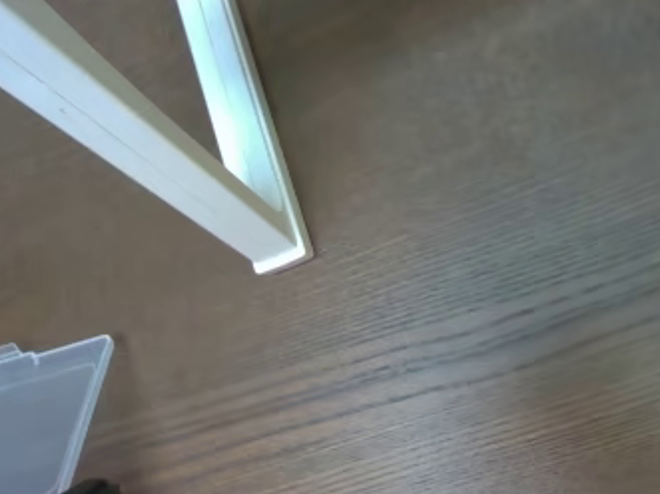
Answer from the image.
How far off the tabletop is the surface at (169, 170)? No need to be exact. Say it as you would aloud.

Nine centimetres

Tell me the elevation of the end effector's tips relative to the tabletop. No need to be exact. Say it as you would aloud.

Seventeen centimetres

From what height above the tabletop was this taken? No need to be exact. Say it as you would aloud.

Twenty-seven centimetres

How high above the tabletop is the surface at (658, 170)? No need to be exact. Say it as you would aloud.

Zero centimetres

